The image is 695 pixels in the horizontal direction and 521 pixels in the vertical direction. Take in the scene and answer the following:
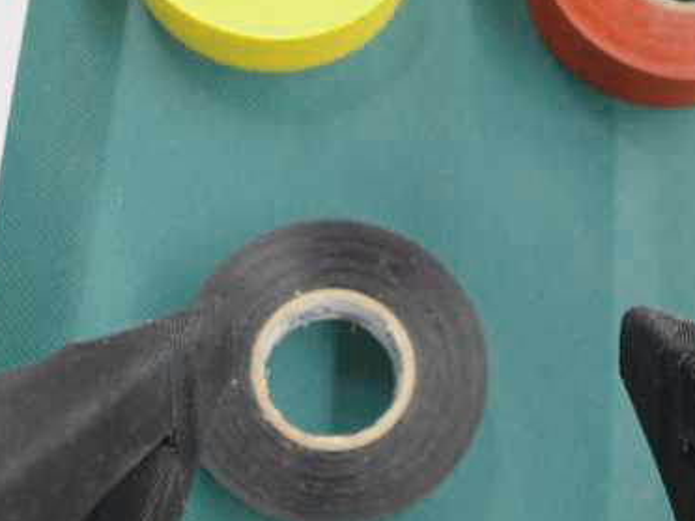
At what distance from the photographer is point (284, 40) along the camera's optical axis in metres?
0.284

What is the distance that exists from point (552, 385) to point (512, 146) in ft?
0.202

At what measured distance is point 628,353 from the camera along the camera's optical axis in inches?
6.43

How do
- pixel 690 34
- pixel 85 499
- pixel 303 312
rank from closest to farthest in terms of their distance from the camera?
1. pixel 85 499
2. pixel 303 312
3. pixel 690 34

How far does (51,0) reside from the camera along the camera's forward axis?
300 mm

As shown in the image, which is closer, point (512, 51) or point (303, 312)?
point (303, 312)

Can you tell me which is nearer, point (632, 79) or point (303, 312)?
point (303, 312)

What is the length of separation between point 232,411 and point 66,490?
0.147m

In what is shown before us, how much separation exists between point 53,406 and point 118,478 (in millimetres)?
12

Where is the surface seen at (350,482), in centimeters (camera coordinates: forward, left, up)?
(25.4, -0.1, -4.8)

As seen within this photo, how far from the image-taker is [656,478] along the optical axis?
10.89 inches

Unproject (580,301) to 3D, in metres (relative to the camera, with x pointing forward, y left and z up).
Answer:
(0.288, -0.057, -0.010)

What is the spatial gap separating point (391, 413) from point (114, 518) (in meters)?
0.126

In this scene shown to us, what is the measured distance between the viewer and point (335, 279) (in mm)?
267

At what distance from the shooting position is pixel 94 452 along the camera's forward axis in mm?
119

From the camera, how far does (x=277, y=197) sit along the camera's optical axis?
29.0 cm

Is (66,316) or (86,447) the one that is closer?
(86,447)

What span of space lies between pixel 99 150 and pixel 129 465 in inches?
6.71

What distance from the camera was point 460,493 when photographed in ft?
0.894

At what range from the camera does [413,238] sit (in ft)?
0.950

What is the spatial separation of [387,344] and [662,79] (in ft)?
0.308

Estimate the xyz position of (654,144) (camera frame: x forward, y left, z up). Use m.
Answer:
(0.302, -0.079, 0.030)

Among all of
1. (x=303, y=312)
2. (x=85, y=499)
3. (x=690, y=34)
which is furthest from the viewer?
(x=690, y=34)
